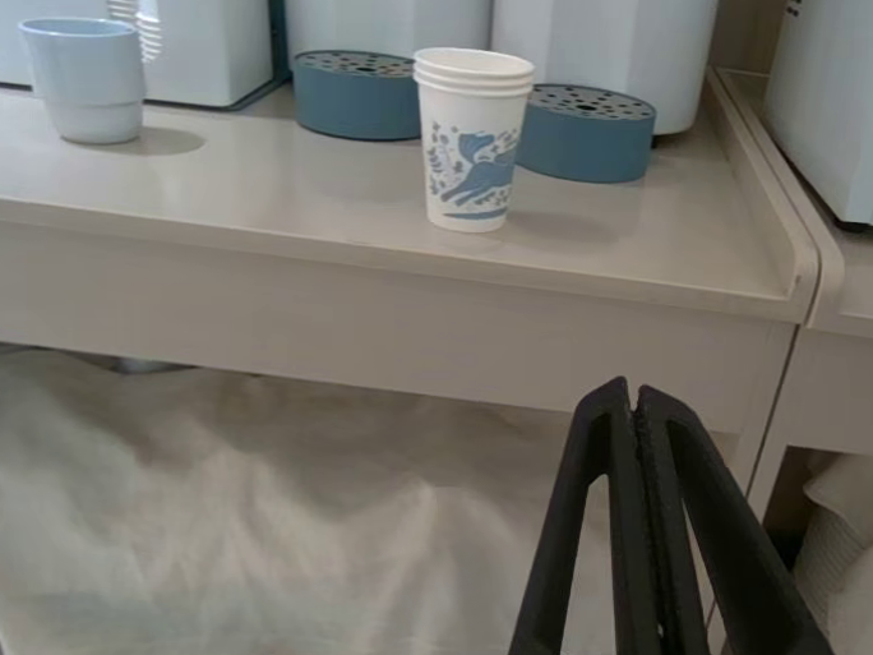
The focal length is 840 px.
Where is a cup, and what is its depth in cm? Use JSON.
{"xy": [472, 139], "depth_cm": 50.4}
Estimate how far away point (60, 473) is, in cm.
79.4
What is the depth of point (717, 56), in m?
1.060
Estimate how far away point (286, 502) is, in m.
0.768
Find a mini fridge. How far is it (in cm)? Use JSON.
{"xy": [865, 130], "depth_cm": 58.5}
